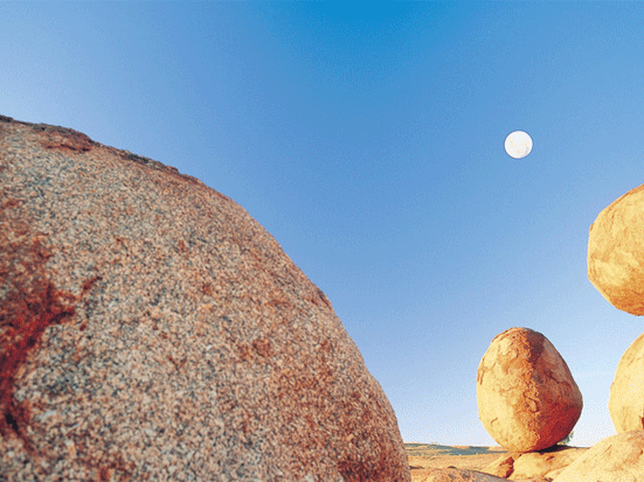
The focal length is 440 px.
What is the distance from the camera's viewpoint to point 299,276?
25.2 ft

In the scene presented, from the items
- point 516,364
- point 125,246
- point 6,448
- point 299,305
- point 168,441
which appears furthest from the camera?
point 516,364

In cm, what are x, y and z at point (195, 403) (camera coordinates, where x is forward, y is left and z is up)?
(471, 138, -177)

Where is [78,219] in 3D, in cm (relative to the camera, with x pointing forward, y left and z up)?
(548, 313, 27)

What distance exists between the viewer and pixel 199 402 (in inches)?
187

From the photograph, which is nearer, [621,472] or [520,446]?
[621,472]

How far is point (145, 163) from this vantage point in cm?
750

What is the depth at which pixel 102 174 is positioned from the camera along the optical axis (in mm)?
6385

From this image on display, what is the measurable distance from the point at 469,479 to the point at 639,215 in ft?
27.7

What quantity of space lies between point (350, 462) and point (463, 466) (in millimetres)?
21531

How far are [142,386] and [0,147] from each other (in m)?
4.09

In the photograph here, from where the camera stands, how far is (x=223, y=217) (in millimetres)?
7302

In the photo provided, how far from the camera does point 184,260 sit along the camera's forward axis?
231 inches

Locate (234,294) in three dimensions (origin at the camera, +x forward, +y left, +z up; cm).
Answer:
(599, 122, -75)

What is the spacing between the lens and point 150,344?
4817mm

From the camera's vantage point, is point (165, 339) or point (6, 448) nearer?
point (6, 448)

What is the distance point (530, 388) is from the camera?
48.0 ft

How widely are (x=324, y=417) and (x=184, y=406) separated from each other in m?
1.89

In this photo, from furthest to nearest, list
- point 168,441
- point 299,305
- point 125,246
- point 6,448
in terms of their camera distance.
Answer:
point 299,305
point 125,246
point 168,441
point 6,448

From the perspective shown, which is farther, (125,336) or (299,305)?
(299,305)

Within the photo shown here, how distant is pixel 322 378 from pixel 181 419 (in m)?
2.07

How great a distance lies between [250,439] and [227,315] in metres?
1.56

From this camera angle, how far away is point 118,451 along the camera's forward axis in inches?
159
